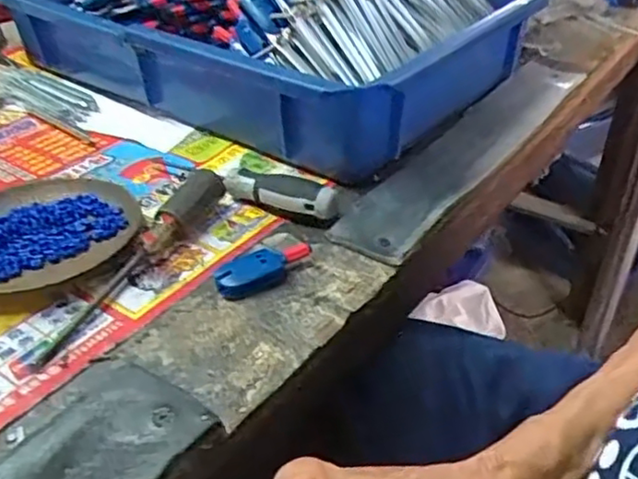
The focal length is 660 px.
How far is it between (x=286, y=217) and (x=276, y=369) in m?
0.129

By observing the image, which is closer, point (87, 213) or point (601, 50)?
point (87, 213)

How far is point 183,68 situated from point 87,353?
0.888ft

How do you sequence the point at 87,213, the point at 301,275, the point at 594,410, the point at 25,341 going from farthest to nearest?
the point at 87,213
the point at 301,275
the point at 25,341
the point at 594,410

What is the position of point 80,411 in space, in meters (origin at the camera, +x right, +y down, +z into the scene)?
(-0.101, 0.073, 0.280)

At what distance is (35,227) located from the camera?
1.304 ft

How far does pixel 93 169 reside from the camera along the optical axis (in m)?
0.485

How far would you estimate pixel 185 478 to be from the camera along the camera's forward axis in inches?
10.40

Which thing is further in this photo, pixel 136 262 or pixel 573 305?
pixel 573 305

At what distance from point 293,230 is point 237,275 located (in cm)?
6.6

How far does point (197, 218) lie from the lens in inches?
16.32

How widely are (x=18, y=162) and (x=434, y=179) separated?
0.313 meters

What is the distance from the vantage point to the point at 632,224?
88.5cm

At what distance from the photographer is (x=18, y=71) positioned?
2.082 ft

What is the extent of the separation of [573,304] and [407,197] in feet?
3.160

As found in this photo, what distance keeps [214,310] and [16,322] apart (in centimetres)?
10.4

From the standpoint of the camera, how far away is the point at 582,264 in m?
1.300

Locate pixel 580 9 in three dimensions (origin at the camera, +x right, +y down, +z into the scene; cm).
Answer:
(29.9, -26.3, 75.2)

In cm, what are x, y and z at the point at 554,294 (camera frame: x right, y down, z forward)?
(46.4, 10.8, 129.5)

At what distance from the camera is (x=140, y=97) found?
577 millimetres

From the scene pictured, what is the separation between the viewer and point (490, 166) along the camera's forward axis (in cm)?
46.4

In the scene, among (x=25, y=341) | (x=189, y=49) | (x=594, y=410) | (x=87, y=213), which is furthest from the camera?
(x=189, y=49)

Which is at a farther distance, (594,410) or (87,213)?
(87,213)
